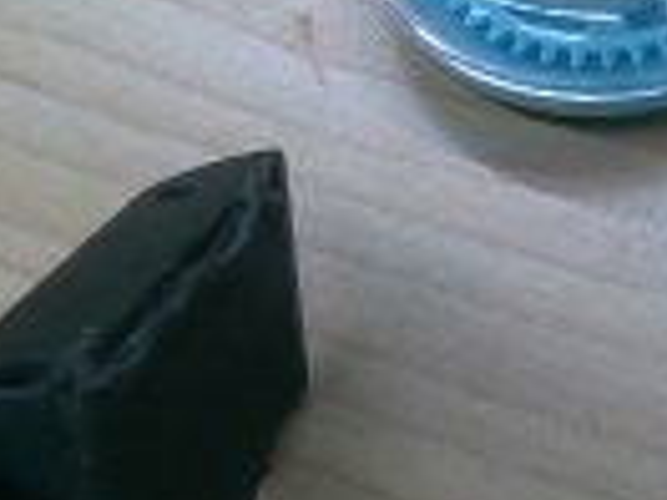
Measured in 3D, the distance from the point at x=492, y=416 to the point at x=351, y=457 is 13 millimeters.
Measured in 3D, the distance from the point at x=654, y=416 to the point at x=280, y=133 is 49 millimeters.
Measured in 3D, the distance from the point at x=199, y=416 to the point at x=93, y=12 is 69 millimeters.
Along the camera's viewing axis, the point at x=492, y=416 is 103 millimeters out.
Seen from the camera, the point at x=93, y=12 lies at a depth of 131 millimeters.
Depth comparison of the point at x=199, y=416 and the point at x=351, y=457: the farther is the point at x=351, y=457.
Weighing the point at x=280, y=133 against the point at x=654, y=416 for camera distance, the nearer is the point at x=654, y=416.
